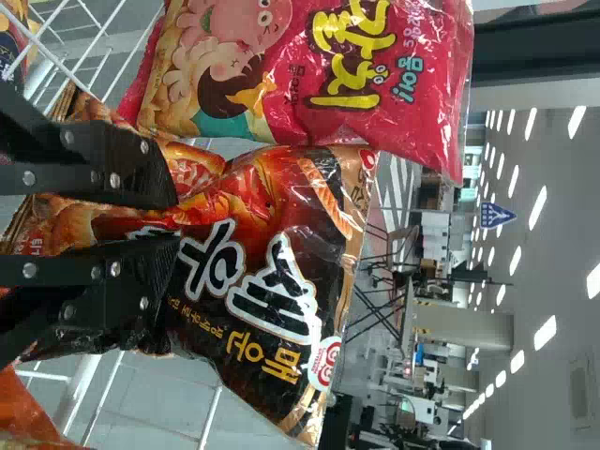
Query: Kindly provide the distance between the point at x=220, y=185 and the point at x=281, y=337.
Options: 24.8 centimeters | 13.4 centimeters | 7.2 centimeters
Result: 7.2 centimeters
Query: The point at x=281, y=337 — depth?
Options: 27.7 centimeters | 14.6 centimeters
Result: 14.6 centimeters
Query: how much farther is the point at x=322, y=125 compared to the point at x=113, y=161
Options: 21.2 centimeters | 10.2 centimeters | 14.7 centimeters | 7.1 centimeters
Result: 10.2 centimeters
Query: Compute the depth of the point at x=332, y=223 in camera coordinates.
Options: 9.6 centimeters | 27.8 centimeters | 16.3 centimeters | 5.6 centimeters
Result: 16.3 centimeters
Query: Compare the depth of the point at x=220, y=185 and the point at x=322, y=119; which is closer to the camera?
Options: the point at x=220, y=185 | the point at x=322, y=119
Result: the point at x=220, y=185
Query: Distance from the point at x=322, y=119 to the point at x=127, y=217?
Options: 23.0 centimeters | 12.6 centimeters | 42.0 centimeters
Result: 12.6 centimeters
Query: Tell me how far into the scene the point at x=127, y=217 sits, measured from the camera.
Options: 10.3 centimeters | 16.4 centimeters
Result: 16.4 centimeters
